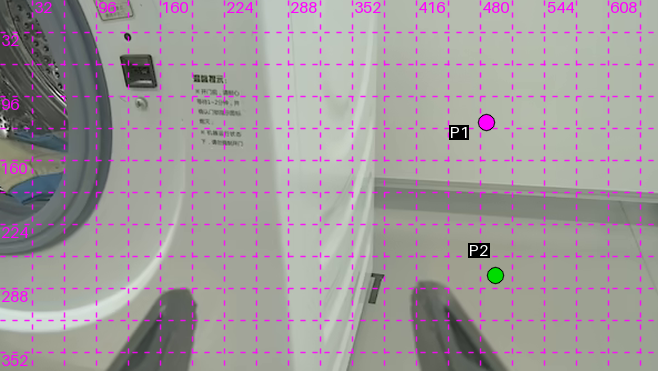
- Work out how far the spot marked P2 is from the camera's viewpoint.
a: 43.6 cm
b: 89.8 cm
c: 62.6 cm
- b
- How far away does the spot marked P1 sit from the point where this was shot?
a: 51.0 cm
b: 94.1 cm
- b
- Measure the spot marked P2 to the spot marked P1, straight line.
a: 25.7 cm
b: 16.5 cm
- a
